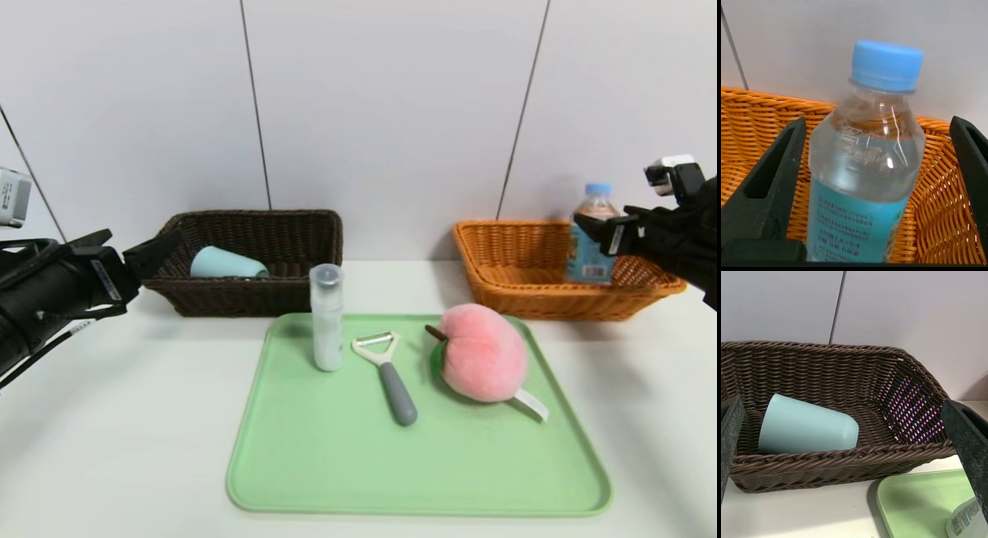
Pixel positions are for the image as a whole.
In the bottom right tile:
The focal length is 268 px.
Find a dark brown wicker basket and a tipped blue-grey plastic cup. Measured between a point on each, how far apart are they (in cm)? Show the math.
Dark brown wicker basket: pixel (813, 361), depth ≈ 37.8 cm
Tipped blue-grey plastic cup: pixel (805, 426), depth ≈ 28.7 cm
Difference in the image plane ≈ 8.7 cm
Depth difference = 37.8 - 28.7 = 9.1 cm
Total distance = sqrt(difference in the image plane^2 + depth difference^2) = sqrt(8.7^2 + 9.1^2) = 12.6 cm
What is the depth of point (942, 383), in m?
0.49
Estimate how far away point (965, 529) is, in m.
0.28
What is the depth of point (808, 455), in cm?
23.5
